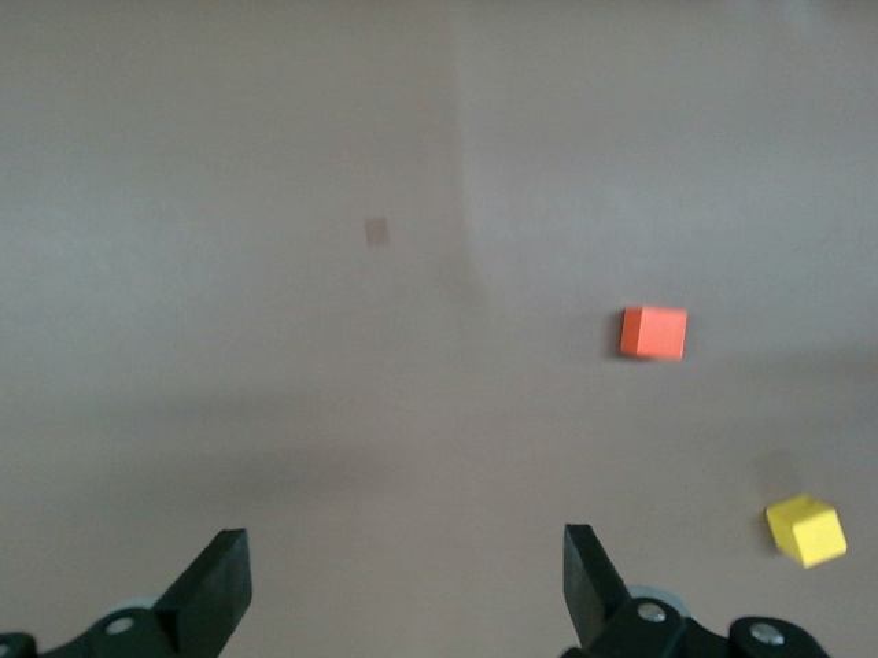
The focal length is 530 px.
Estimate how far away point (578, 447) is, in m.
0.60
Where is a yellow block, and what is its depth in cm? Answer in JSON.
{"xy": [805, 528], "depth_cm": 56.7}
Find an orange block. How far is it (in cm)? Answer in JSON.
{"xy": [653, 329], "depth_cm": 54.6}
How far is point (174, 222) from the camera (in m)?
0.56
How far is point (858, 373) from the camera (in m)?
0.60
